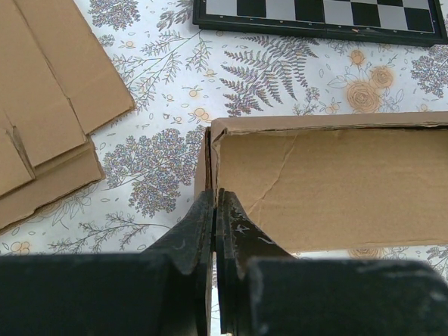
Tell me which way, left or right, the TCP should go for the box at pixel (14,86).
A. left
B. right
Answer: A. left
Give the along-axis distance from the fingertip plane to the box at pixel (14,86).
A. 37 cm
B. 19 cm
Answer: B. 19 cm
